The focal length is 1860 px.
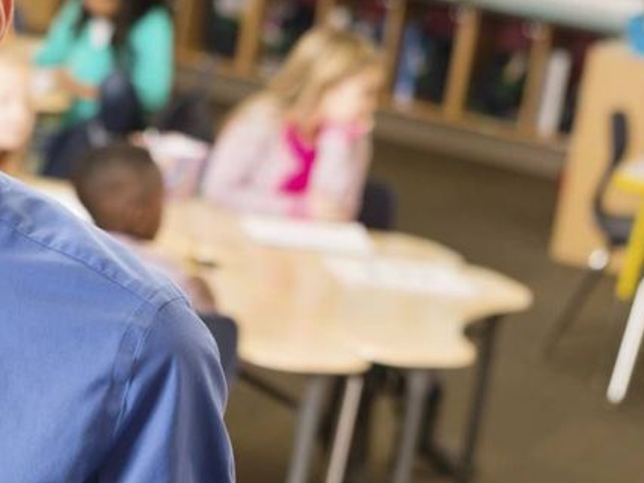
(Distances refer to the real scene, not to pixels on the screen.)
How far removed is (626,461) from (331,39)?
165 centimetres

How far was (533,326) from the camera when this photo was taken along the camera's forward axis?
7.36 m

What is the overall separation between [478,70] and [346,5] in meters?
0.88

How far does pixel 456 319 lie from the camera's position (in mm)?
4631

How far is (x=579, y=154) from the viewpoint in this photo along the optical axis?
8503mm

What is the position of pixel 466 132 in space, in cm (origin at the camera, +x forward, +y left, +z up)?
(1035, -80, 60)

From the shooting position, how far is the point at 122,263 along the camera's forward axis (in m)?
1.60

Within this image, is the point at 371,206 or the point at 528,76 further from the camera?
the point at 528,76

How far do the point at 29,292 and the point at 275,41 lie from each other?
9.19 metres

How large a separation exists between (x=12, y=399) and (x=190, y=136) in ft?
15.4

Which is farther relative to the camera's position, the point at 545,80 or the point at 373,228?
the point at 545,80

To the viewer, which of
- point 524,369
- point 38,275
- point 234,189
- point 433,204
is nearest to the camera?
point 38,275

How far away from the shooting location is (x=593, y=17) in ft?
33.9

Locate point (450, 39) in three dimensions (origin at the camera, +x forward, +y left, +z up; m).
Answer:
(10.45, -0.71, 1.12)

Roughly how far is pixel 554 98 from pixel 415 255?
510 cm

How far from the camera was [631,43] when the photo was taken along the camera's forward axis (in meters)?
8.62

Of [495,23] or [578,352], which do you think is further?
[495,23]

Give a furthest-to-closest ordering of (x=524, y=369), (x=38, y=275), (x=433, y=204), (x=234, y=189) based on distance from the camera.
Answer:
(x=433, y=204)
(x=524, y=369)
(x=234, y=189)
(x=38, y=275)

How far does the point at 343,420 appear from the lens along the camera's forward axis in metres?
5.02

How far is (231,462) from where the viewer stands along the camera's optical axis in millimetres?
1665

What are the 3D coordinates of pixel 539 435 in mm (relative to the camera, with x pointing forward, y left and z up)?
(6112, -702, -629)

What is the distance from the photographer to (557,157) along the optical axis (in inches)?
401

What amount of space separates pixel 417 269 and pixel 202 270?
2.22 ft
